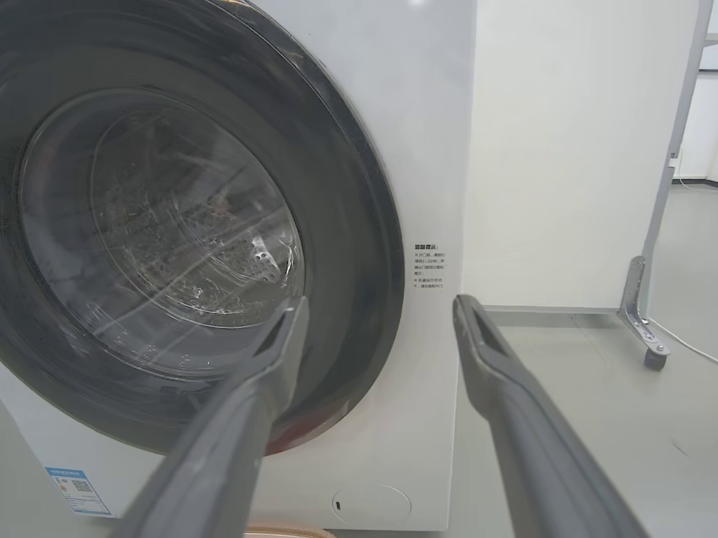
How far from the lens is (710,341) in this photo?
0.916 m

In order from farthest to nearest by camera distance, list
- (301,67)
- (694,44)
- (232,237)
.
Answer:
(694,44) → (232,237) → (301,67)

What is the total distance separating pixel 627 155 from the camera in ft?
2.761

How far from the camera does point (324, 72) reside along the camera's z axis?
315 mm

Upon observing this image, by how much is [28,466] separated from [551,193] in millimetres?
1308

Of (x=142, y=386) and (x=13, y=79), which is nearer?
(x=13, y=79)

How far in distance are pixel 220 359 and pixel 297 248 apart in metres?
0.171

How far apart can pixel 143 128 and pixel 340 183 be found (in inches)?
8.07

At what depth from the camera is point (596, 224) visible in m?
0.911

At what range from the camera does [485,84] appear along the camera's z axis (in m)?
0.848

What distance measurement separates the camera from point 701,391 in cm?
74.9

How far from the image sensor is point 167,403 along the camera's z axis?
17.40 inches

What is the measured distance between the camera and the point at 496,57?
83.0 centimetres

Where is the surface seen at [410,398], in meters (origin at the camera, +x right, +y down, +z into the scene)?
(0.063, 0.158, 0.432)

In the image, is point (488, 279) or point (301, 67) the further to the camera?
point (488, 279)

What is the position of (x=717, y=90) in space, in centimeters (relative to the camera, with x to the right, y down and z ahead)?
(268.3, -135.6, 251.4)

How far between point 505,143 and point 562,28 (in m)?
0.254

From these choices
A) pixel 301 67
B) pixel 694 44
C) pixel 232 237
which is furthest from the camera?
pixel 694 44

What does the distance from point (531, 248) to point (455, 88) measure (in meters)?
0.766

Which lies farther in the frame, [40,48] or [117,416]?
[117,416]

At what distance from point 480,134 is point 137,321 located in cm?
80.5

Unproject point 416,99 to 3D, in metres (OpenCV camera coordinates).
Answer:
(0.050, -0.144, 0.319)

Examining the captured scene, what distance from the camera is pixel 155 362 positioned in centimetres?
46.1
